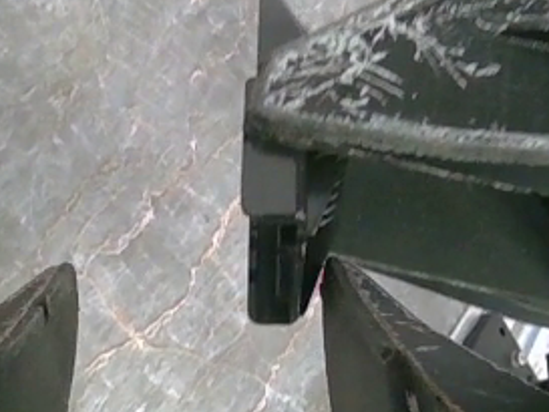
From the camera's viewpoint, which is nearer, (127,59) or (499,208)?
(499,208)

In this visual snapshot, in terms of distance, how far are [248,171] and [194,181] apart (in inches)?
11.03

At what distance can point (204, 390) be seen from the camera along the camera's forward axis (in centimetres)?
37.1

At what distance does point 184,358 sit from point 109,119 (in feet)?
0.393

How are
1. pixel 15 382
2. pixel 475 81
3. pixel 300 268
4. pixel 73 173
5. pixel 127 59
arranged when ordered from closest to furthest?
pixel 15 382
pixel 475 81
pixel 300 268
pixel 73 173
pixel 127 59

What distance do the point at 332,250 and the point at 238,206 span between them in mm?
269

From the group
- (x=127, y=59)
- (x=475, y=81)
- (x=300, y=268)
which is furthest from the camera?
(x=127, y=59)

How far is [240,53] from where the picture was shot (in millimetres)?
460

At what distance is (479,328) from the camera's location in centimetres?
53.7

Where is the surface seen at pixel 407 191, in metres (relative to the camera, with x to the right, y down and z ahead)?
(0.026, -0.003, 0.158)

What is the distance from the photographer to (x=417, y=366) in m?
0.095

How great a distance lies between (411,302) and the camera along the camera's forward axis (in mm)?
505

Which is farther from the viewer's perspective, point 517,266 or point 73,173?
point 73,173

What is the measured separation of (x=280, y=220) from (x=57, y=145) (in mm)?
246

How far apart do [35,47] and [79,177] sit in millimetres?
65

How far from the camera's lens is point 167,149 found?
0.398 meters

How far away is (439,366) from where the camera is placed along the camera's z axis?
96 millimetres

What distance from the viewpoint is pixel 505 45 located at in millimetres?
123

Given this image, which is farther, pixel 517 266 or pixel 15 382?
pixel 517 266

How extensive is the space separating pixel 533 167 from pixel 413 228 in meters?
0.047

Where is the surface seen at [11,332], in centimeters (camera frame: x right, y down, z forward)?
(-3.6, 1.7, 10.4)

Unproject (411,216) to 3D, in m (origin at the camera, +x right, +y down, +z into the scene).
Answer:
(0.027, 0.002, 0.158)

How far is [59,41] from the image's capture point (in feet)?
1.212
